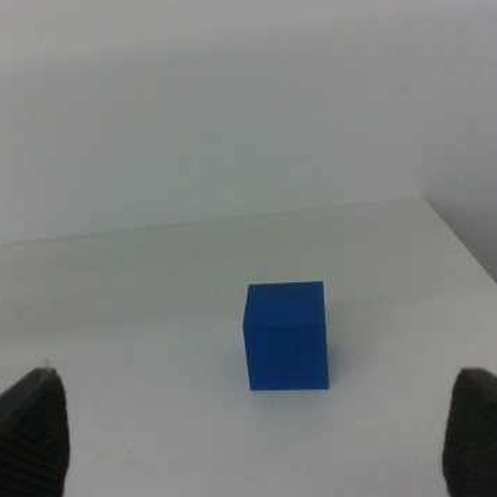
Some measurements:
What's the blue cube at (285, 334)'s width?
4.8 cm

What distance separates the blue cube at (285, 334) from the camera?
37.0 cm

